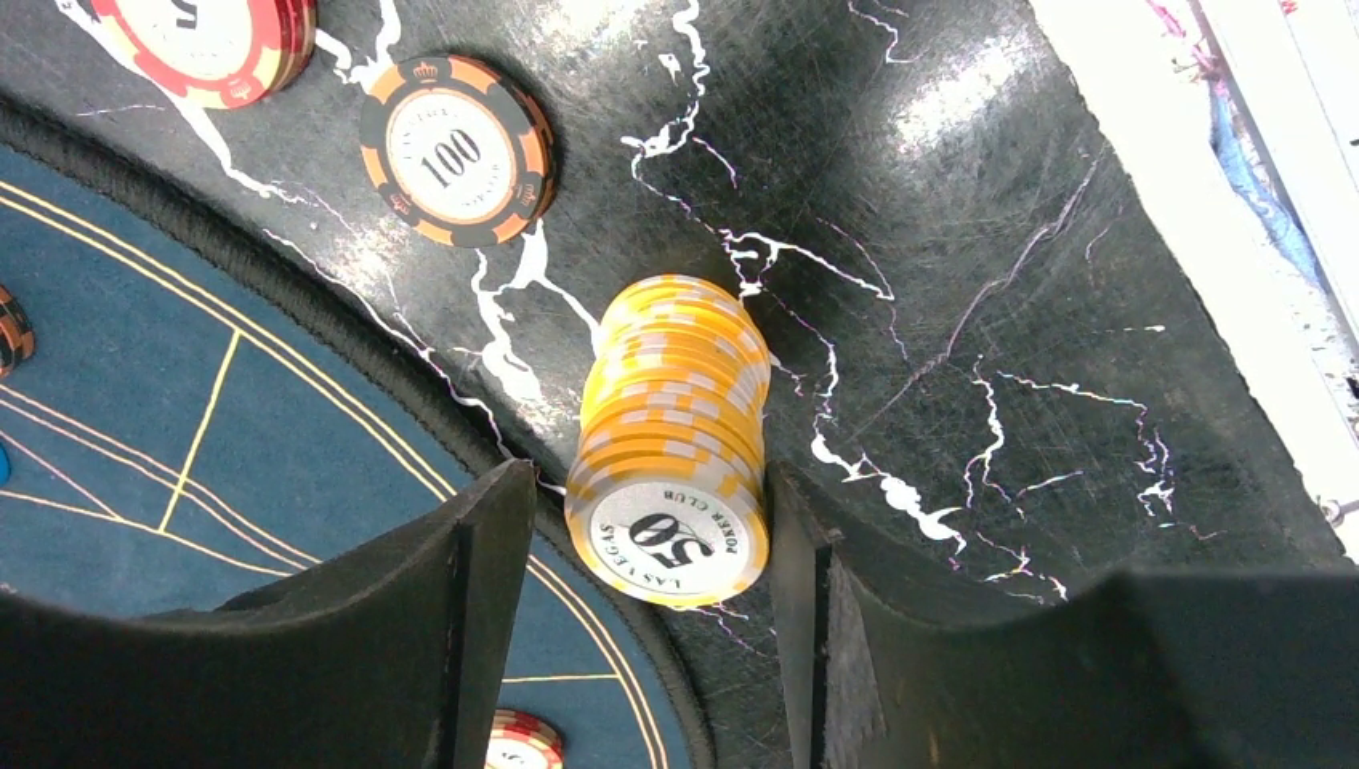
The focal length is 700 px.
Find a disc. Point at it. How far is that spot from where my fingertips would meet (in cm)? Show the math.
Where the fingertips would meet: at (643, 474), depth ≈ 14.9 cm
Disc: at (455, 136), depth ≈ 14.1 cm
Forward = object depth - fingertip depth = 14.1 - 14.9 = -0.8 cm
Right of the fingertips ≈ -3.8 cm
Down from the fingertips ≈ -6.9 cm
Total distance = √(forward² + right² + down²) = √((-0.8)² + (-3.8)² + (-6.9)²) = 7.9 cm
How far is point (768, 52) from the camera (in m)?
0.13
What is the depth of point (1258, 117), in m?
0.15
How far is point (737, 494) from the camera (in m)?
0.13
